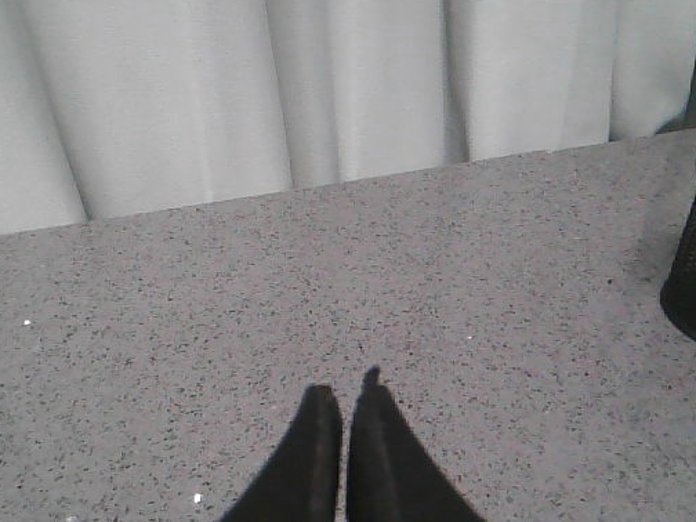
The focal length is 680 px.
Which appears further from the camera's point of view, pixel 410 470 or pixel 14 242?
pixel 14 242

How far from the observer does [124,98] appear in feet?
1.598

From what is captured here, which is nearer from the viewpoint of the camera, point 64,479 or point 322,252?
point 64,479

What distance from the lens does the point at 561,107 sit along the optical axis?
55.4cm

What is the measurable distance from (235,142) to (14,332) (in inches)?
7.65

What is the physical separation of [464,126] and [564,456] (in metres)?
0.314

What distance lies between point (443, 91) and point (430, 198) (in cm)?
9.2

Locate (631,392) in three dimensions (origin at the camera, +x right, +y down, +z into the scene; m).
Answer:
(0.150, 0.069, 0.365)

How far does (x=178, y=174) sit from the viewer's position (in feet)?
1.698

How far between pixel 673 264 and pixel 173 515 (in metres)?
0.342

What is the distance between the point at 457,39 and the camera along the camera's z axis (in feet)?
1.735

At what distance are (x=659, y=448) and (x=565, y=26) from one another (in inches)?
12.49

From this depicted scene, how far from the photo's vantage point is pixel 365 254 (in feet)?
1.532

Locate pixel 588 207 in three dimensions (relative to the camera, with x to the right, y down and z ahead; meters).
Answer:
(0.180, -0.040, 0.509)

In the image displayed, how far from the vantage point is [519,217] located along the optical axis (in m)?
0.500

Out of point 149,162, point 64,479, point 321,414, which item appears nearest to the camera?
point 321,414

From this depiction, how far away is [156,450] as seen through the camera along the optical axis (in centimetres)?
34.2

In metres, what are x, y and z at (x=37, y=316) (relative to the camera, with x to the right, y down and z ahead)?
(-0.191, 0.034, 0.423)

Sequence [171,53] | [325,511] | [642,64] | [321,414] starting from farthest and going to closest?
1. [642,64]
2. [171,53]
3. [321,414]
4. [325,511]

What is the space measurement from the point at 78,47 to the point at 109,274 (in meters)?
0.158

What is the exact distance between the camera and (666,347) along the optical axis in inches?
15.38

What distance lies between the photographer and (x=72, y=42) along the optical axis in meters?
0.464

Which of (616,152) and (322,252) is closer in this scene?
(322,252)
